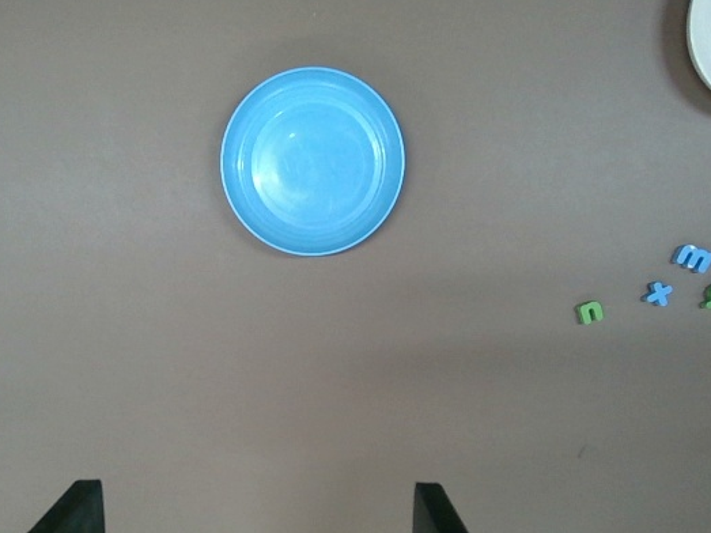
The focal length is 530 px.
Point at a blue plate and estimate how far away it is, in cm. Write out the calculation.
Location: (313, 162)
Edge pixels: (312, 67), (312, 256)
Apparent size = 256 − 67 = 189 px
Real size ≈ 20.0 cm
Distance = focal length × real size / apparent size = 530 × 20.0 / 189 = 56.1 cm
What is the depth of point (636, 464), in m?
0.645
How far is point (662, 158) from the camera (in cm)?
58.8
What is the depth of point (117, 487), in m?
0.658
